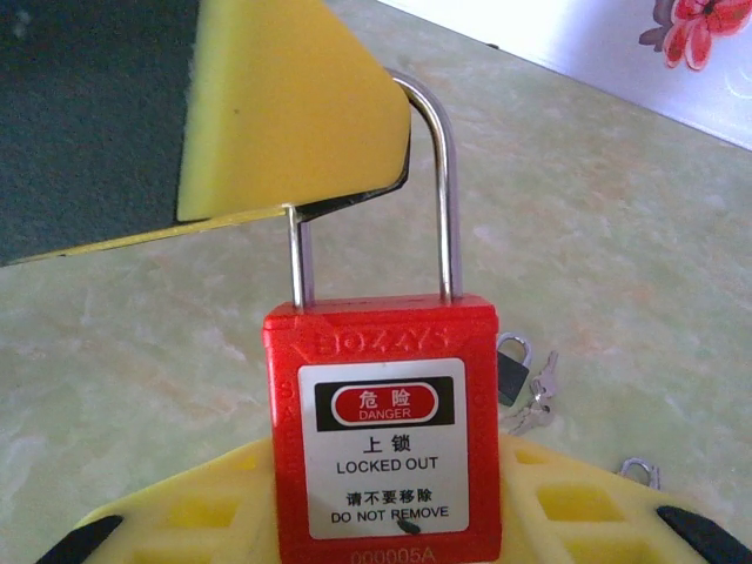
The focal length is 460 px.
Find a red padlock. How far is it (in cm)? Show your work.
Pixel: (382, 382)
Edges: (265, 320), (496, 317)
Span in the image = √((496 - 265)² + (320 - 317)²) = 231 px
True span ≈ 3.8 cm
Depth = focal length · true span / span in the image = 460 · 3.8 / 231 = 7.6 cm
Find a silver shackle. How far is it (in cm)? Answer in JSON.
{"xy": [421, 96], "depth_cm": 8.2}
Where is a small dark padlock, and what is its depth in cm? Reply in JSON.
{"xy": [512, 373], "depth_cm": 29.8}
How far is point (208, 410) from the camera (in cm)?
27.7
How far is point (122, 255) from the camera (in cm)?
33.9
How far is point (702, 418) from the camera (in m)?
0.304
